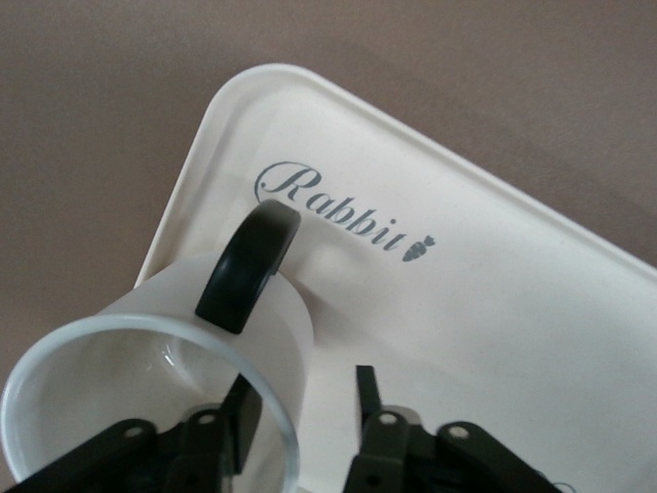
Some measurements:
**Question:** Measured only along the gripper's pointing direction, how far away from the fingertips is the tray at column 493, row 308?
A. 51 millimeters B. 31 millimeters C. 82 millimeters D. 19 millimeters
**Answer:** B. 31 millimeters

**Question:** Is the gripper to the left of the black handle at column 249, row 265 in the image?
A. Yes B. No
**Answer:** B. No

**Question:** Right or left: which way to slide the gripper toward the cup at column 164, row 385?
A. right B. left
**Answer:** B. left

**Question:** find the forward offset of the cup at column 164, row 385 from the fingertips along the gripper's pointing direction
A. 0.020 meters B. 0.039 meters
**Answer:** B. 0.039 meters

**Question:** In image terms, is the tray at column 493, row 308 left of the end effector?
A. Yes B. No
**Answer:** B. No

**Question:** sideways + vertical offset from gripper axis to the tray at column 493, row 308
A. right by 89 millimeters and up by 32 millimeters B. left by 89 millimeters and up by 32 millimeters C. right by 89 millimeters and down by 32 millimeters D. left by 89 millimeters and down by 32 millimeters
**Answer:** A. right by 89 millimeters and up by 32 millimeters

